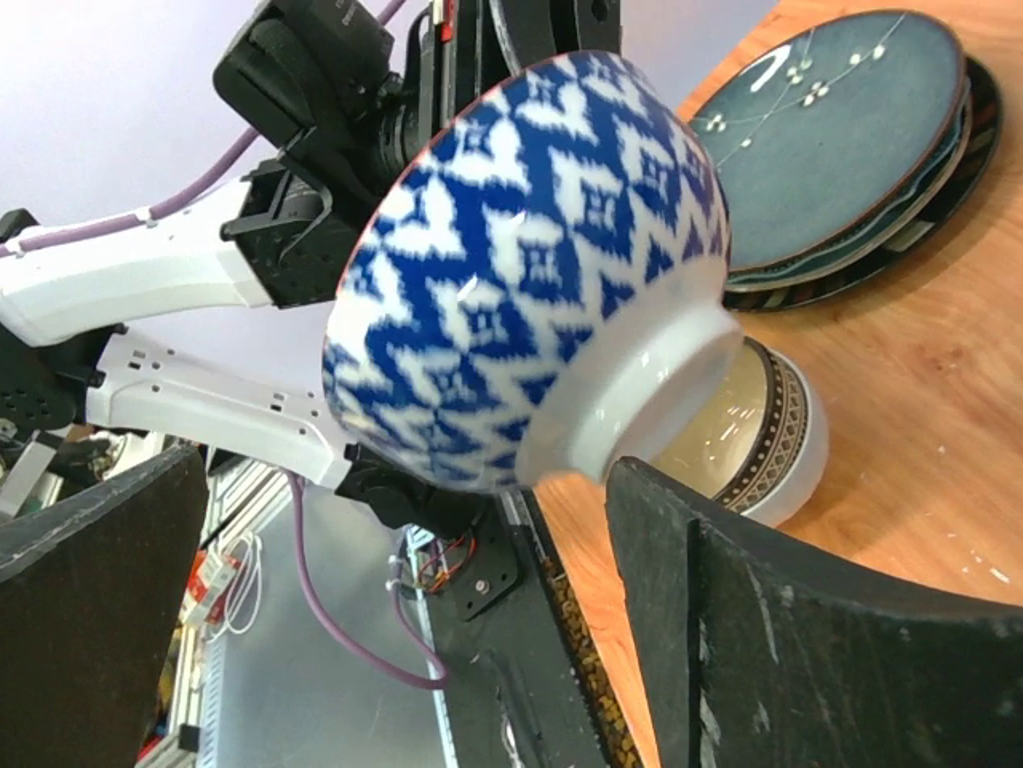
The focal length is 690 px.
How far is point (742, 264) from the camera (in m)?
0.46
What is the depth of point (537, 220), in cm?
12.5
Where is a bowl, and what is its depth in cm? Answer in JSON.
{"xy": [534, 340], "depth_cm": 13.0}
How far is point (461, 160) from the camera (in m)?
0.13
